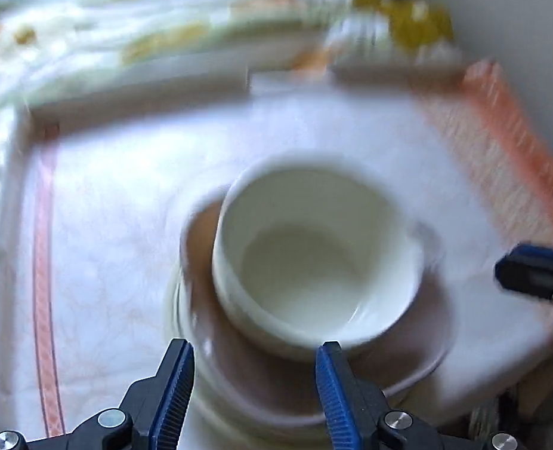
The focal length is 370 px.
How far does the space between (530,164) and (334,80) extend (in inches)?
11.42

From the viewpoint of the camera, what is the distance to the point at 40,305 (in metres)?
0.254

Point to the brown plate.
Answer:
[411, 364]

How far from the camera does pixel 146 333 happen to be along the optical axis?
0.846 feet

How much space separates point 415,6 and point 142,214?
1002mm

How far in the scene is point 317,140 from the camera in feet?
1.316

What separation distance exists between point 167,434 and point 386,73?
1.733 feet

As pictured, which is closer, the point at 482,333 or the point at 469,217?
the point at 482,333

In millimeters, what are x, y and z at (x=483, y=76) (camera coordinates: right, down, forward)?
(327, -241, 483)

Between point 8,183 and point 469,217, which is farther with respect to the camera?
point 469,217

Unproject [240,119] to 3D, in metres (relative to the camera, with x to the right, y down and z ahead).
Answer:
(-0.040, -0.120, 0.403)

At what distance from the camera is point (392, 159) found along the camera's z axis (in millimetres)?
403

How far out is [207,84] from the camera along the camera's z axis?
0.406 meters

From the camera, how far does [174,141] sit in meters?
0.372

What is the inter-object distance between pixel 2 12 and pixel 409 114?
1412mm

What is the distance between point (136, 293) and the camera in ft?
0.902

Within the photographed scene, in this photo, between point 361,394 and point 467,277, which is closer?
point 361,394

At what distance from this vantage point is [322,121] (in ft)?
1.382
